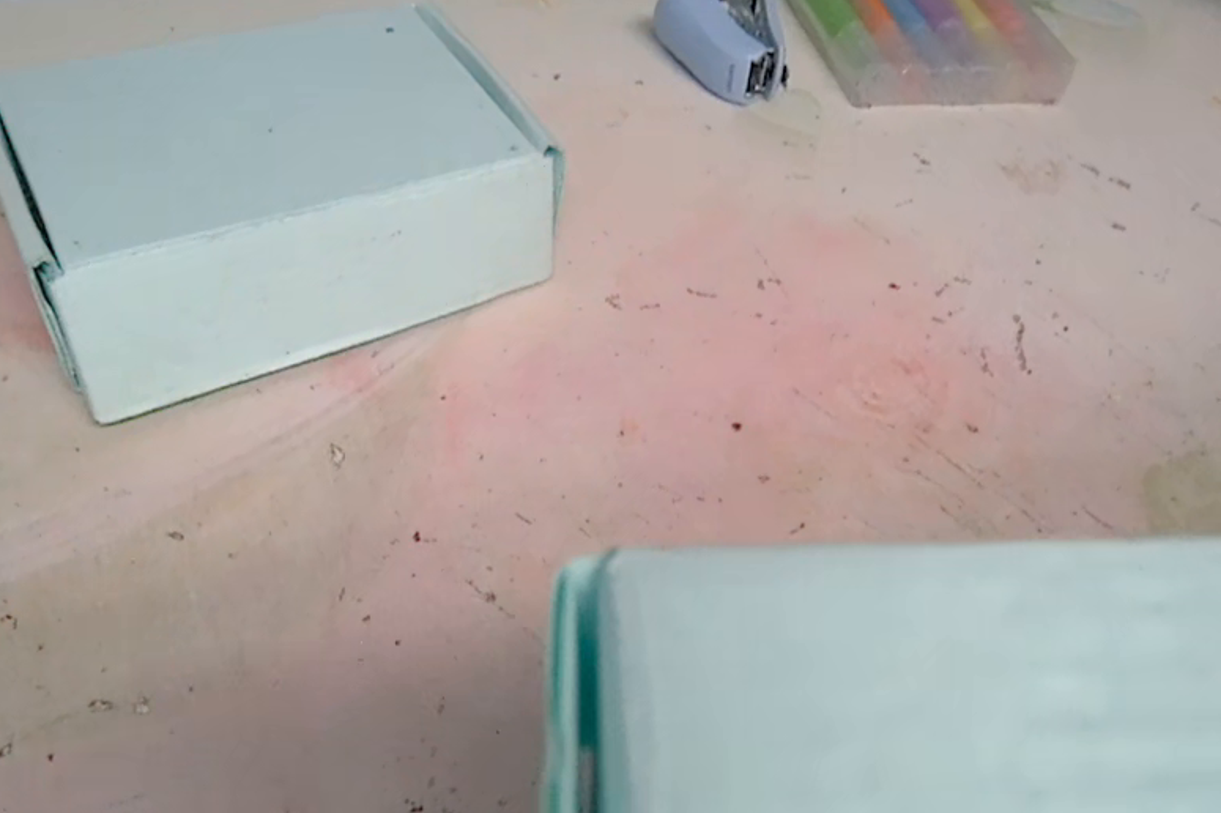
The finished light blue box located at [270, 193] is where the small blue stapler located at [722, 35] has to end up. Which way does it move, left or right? left
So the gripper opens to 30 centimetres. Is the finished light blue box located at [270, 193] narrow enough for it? yes
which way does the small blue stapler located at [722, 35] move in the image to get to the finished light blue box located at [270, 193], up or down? down
